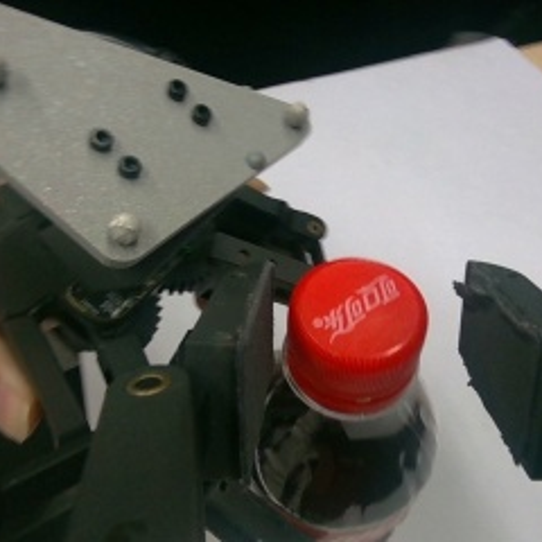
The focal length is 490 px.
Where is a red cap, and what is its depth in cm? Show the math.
Location: (355, 306)
Opposite edges: (349, 413), (363, 260)
Size in pixels = sqrt((363 - 349)^2 + (413 - 260)^2) = 154 px
Actual size ≈ 3.4 cm
Distance = focal length * actual size / size in pixels = 490 * 3.4 / 154 = 10.8 cm
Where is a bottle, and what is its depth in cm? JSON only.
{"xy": [346, 441], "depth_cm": 12.3}
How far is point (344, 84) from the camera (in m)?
0.503
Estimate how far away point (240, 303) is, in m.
0.081
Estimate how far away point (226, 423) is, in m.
0.072
